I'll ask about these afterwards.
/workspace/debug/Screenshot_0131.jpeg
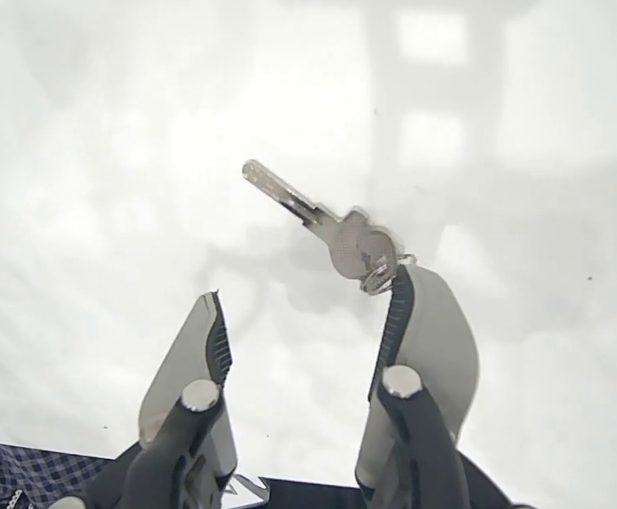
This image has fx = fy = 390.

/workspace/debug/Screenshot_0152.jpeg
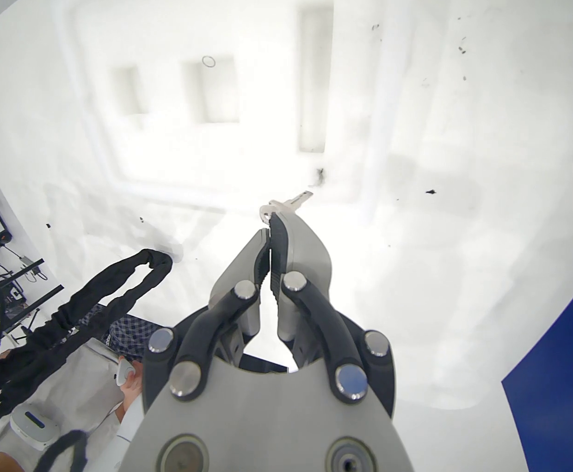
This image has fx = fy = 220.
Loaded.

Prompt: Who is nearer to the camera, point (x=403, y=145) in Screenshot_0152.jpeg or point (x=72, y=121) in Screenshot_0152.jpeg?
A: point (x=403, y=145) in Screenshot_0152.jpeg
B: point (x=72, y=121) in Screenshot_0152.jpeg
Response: A

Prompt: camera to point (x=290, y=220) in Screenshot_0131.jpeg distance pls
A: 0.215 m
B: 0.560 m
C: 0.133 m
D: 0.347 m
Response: C

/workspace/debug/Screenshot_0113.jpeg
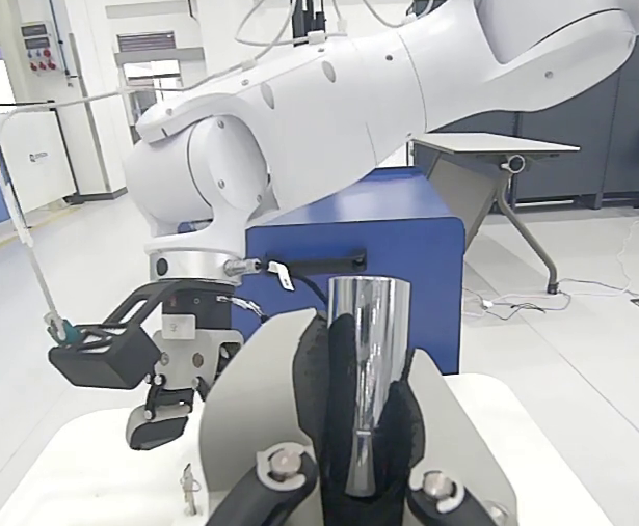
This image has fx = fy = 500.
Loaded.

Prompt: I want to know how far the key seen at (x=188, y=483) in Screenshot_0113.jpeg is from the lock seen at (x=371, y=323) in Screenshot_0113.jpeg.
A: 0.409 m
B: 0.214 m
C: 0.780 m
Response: A

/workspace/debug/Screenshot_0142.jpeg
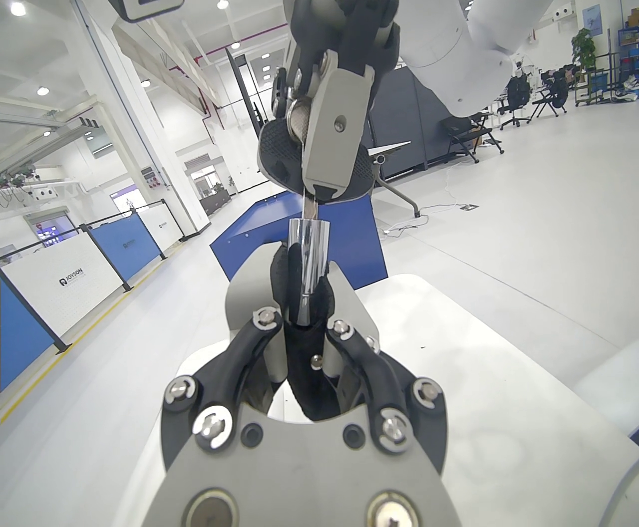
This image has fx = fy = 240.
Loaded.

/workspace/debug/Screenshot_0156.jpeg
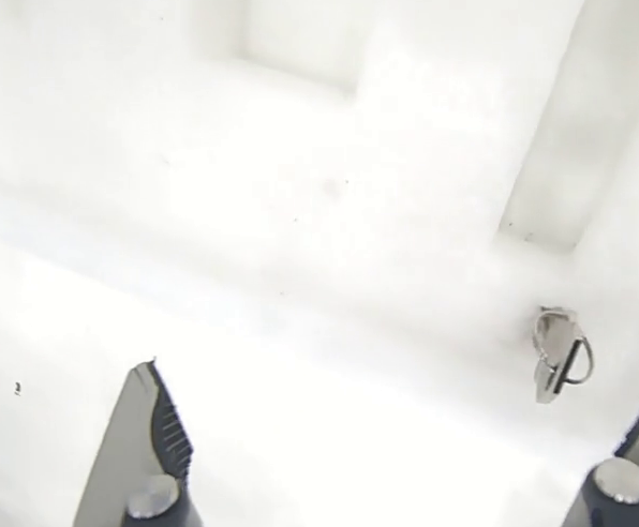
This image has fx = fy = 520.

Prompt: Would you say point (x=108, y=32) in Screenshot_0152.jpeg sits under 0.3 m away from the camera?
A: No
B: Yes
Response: B

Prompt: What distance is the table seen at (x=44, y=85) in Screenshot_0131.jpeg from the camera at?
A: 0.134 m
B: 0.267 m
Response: A

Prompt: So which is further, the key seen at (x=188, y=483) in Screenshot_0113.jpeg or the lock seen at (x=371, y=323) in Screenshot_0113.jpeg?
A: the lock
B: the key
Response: B

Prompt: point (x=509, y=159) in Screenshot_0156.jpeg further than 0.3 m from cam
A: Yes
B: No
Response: B

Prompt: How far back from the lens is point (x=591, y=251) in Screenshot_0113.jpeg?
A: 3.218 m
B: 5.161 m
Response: A

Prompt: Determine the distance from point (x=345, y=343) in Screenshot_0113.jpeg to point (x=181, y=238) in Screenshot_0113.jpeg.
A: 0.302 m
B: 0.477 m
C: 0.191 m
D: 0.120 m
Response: A

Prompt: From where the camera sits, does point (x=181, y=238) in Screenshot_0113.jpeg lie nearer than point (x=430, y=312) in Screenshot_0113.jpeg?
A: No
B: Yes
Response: B

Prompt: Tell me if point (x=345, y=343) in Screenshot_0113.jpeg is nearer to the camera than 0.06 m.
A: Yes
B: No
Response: B

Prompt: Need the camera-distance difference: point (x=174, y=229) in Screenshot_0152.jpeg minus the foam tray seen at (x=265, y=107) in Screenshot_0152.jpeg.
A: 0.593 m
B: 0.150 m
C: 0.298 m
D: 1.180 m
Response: B

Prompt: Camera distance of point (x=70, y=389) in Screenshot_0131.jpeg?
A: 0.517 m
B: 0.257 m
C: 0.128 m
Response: B

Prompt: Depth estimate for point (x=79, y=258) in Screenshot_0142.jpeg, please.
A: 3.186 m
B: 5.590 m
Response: A

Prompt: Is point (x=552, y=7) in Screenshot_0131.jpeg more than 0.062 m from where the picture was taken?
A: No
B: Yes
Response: B

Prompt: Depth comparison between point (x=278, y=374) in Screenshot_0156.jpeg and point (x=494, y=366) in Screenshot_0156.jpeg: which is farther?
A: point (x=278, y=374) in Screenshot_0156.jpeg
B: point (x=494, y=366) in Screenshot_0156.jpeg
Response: A

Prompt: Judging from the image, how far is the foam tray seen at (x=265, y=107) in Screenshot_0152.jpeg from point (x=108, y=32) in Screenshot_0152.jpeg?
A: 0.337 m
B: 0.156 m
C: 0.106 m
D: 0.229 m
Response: B

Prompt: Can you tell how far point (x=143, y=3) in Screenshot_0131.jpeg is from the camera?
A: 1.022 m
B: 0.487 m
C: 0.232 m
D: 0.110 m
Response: D

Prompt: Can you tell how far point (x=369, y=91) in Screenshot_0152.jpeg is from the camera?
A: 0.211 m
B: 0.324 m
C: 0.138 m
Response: C

